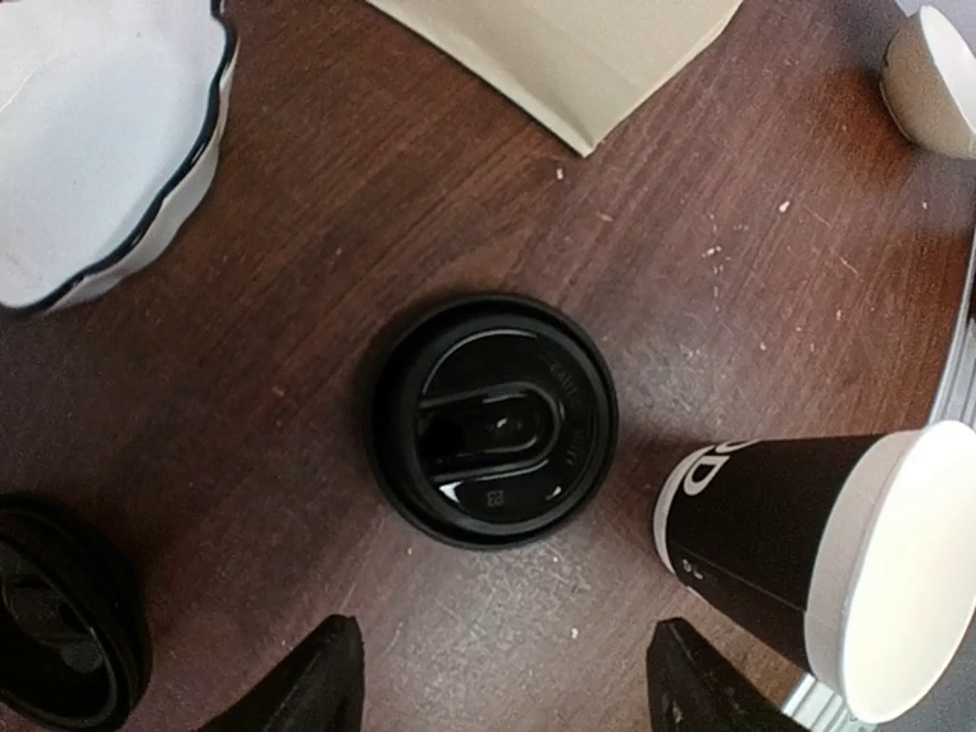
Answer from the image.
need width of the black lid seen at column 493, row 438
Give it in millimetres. 85 mm
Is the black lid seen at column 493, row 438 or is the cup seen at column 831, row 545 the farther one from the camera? the black lid
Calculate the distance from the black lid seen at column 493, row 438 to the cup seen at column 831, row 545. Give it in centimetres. 10.6 cm
